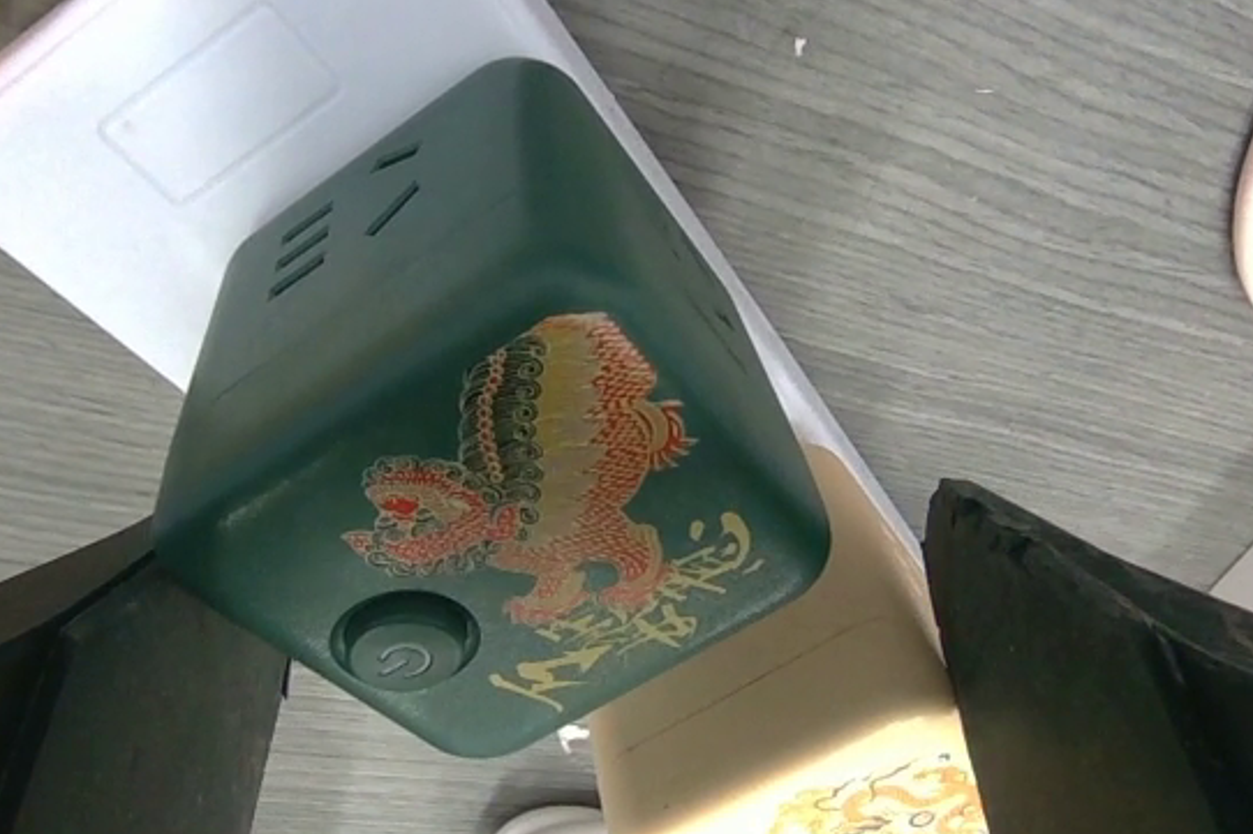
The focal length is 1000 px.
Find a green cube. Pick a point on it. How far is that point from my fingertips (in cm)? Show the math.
Where the fingertips would meet: at (623, 491), depth ≈ 14.9 cm
Green cube: at (491, 504), depth ≈ 9.6 cm
Forward = object depth − fingertip depth = 9.6 − 14.9 = -5.3 cm
Right of the fingertips ≈ -1.2 cm
Down from the fingertips ≈ -0.5 cm
Straight-line distance = √(forward² + right² + down²) = √((-5.3)² + (-1.2)² + (-0.5)²) = 5.5 cm
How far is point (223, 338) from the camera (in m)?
0.116
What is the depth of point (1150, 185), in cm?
19.7
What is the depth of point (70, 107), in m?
0.123
